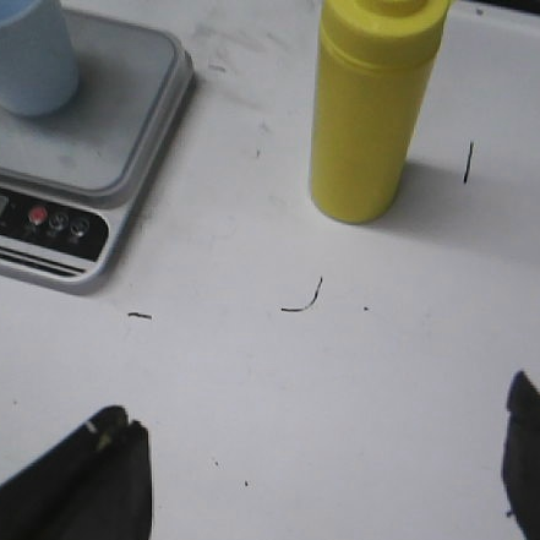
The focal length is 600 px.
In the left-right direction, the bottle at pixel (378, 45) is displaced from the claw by 27 mm right.
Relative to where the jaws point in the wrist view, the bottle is 74 mm up.
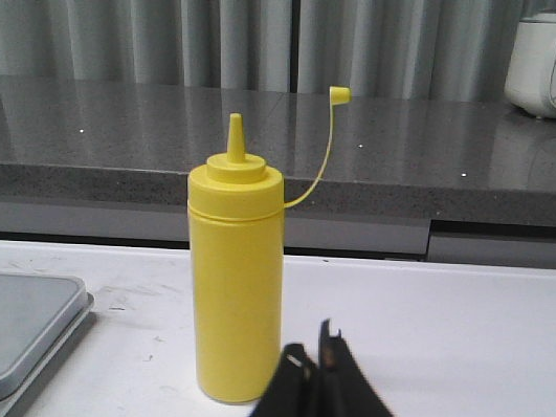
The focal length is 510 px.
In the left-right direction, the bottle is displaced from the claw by 47 mm left.
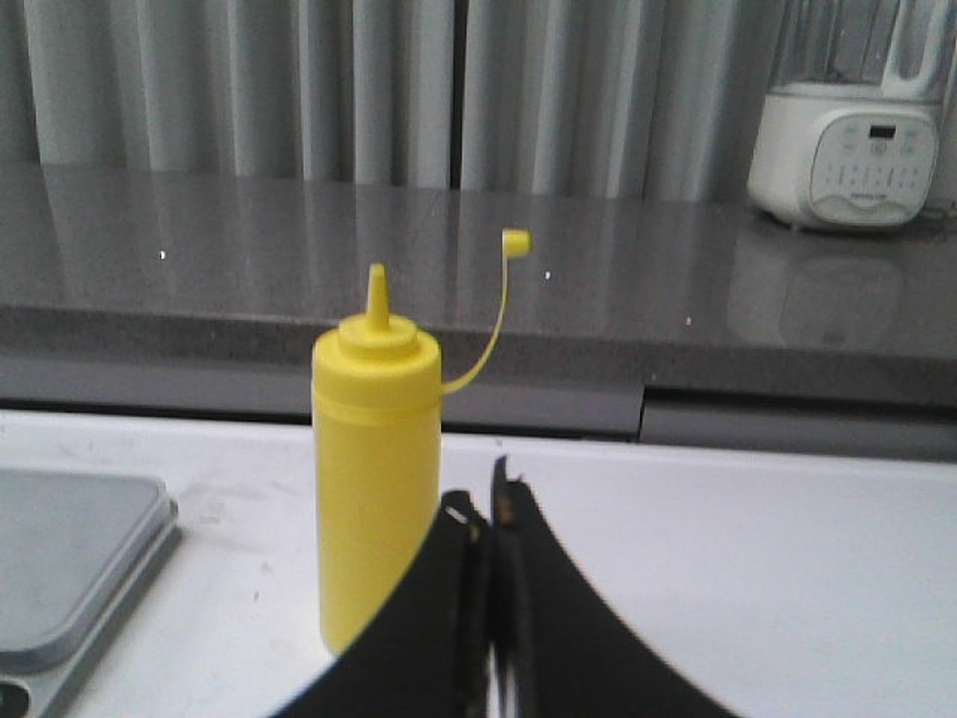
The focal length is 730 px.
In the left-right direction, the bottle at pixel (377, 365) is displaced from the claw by 49 mm left.
